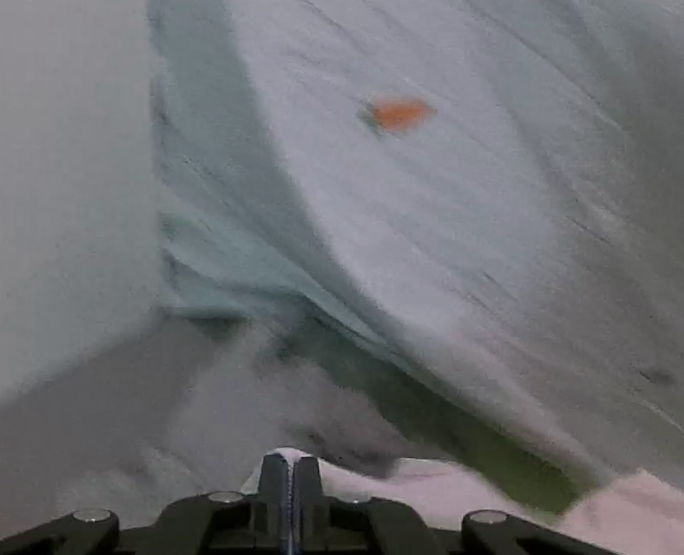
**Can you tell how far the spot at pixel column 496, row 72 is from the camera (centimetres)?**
55.7

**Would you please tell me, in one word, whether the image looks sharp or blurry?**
Blurry

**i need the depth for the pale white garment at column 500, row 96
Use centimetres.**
56.5

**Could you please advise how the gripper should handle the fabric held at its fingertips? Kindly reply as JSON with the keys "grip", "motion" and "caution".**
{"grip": "keep the jaws closed firmly but gently on the fabric", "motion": "lift slowly and smoothly", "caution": "avoid snagging or dragging the other cloth nearby"}

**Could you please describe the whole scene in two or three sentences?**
A dark gripper at the bottom of the view appears to be pinching a piece of pale pinkish-white fabric. Beyond it, a large pale cloth with a small orange and green carrot-like motif fills much of the view, with bluish-green and dark green areas around its lower edge. A plain grey-white surface is on the left, and greyish, rumpled-looking material lies below.

